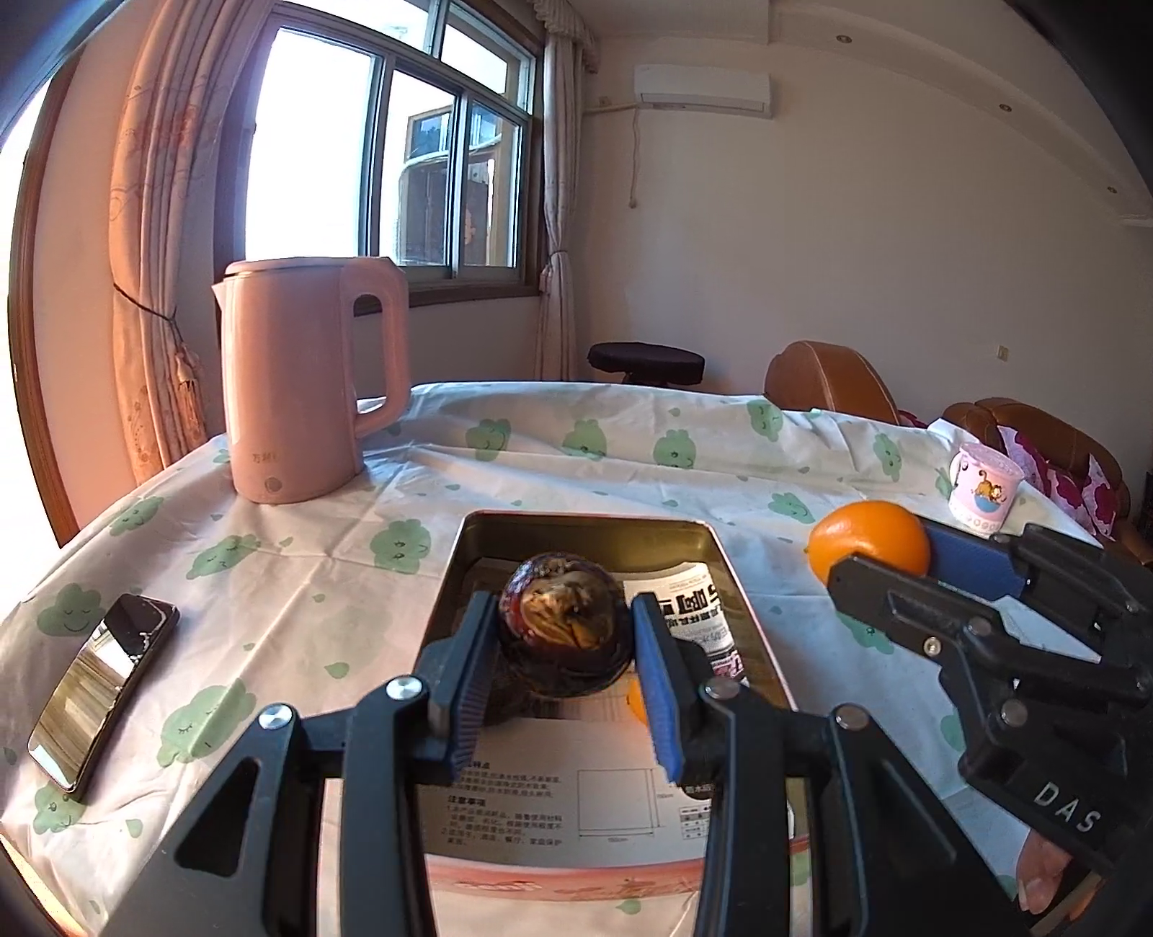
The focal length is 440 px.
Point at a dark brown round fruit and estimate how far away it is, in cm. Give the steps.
Pixel: (566, 636)
Edges: (500, 633), (629, 616)
Apparent size = √((629 − 500)² + (633 − 616)²) = 130 px
Actual size ≈ 3.3 cm
Distance from the camera = focal length × actual size / apparent size = 440 × 3.3 / 130 = 11.2 cm
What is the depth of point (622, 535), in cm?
26.7
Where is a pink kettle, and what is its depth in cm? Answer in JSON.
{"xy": [294, 424], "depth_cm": 32.2}
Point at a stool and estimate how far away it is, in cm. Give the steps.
Pixel: (654, 365)
Edges: (587, 357), (703, 371)
Apparent size = √((703 − 587)² + (371 − 357)²) = 117 px
Actual size ≈ 57.6 cm
Distance from the camera = focal length × actual size / apparent size = 440 × 57.6 / 117 = 216.6 cm
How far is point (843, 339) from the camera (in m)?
2.026
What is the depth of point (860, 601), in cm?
9.7
